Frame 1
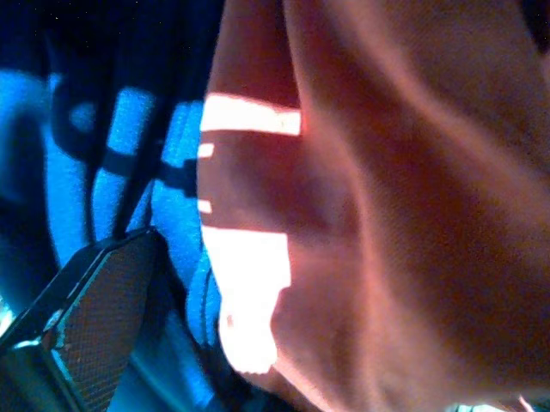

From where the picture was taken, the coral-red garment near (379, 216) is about 79 millimeters away.
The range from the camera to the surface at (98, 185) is 95 millimeters.
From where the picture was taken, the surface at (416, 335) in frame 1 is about 78 millimeters away.
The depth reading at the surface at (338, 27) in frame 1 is 80 millimeters.
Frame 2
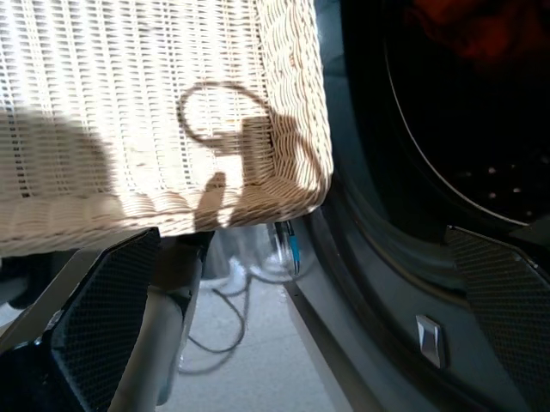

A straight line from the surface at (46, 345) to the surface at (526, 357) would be 97 millimeters long.
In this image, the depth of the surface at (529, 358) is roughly 74 millimeters.
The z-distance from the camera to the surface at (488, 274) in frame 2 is 85 millimeters.
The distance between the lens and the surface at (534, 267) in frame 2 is 72 millimeters.
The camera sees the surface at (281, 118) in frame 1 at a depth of 86 millimeters.
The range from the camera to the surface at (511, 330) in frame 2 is 77 millimeters.
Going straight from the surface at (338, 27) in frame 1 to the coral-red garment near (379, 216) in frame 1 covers 46 millimeters.
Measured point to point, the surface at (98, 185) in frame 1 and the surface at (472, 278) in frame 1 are 100 millimeters apart.
